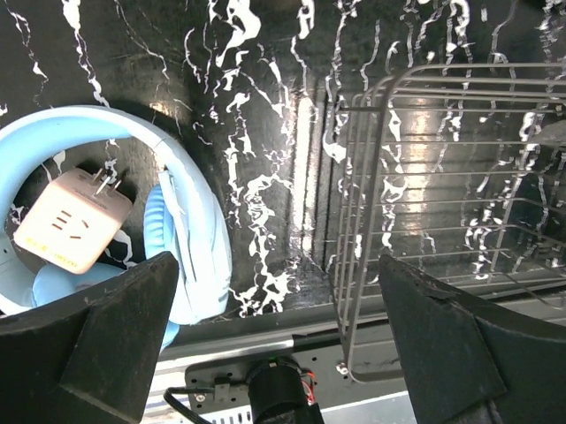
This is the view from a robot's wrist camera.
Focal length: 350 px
the white plug cube seen at <71, 221> ahead of fingertips along the gripper's axis (m): 0.076
jaw tip to the rack seen at <424, 203> distance (m): 0.273
the white plug cube seen at <71, 221> lateral side vs the fingertips: left
